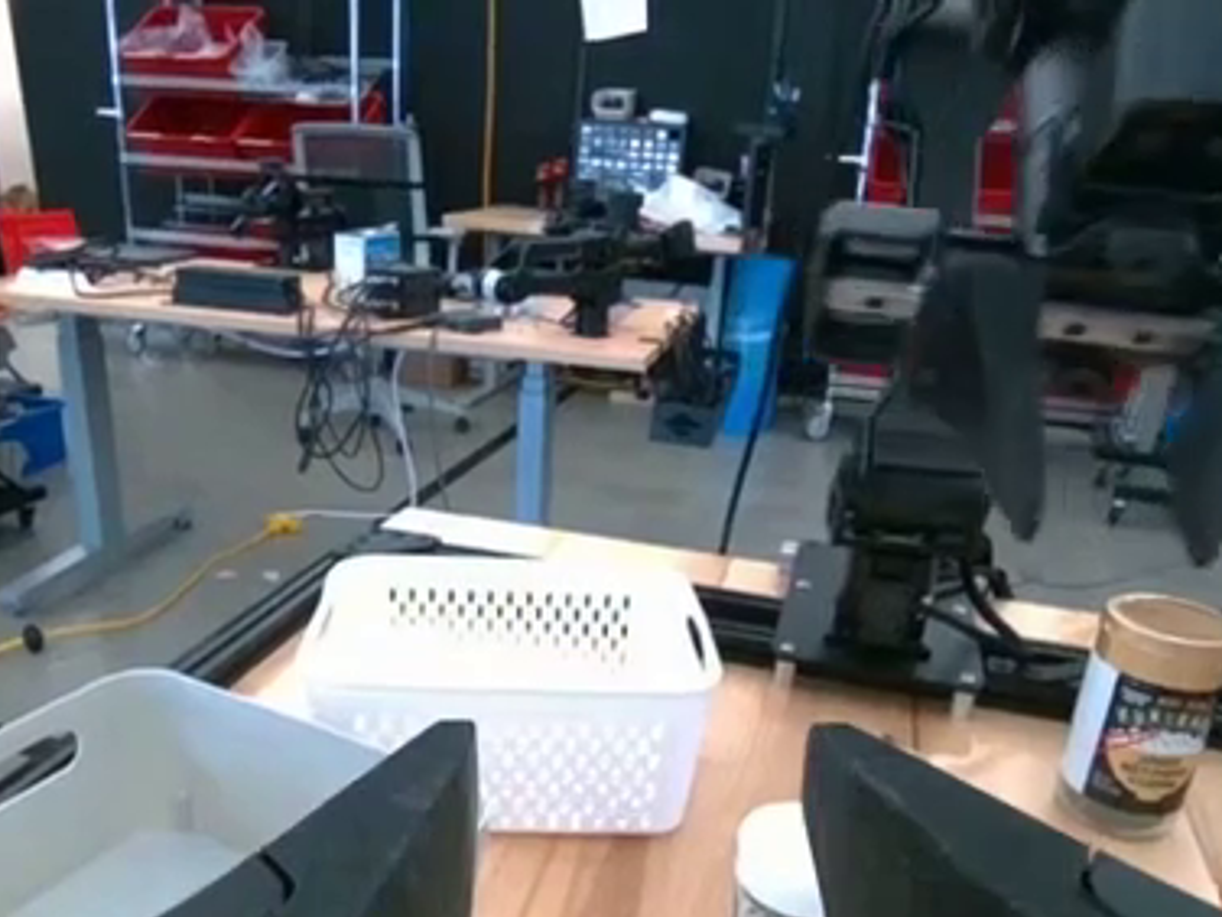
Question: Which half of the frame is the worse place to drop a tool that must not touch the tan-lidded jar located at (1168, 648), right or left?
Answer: right

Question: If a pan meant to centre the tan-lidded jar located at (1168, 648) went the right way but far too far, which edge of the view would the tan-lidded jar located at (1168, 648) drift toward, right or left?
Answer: left

